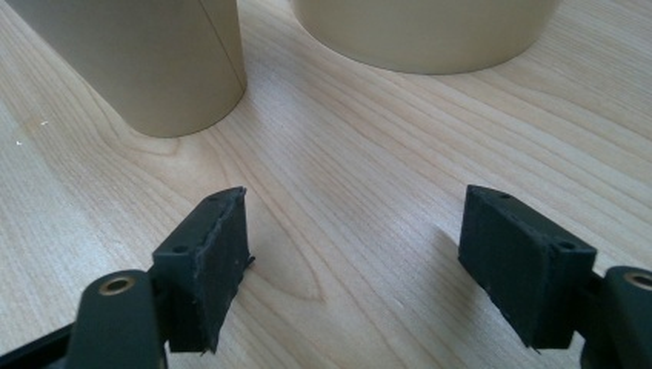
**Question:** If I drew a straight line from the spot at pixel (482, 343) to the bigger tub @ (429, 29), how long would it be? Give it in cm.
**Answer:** 10.9 centimeters

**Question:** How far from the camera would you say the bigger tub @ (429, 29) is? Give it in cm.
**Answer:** 12.7 centimeters

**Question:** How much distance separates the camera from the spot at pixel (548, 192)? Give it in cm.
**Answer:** 11.6 centimeters

